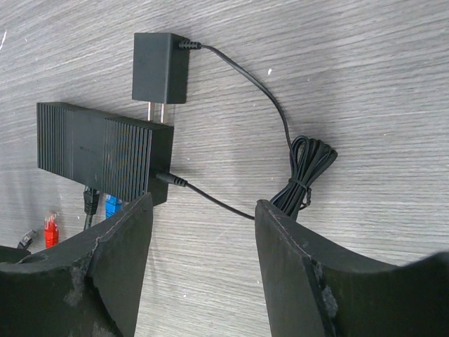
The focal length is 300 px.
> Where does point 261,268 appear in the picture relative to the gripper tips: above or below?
below
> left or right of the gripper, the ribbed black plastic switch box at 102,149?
left
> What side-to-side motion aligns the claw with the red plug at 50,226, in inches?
left: 7.0 in
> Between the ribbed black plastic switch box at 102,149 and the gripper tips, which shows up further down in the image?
the gripper tips
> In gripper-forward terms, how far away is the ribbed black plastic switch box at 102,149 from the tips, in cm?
roughly 9.2 cm
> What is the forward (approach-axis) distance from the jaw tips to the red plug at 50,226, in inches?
roughly 3.5 in
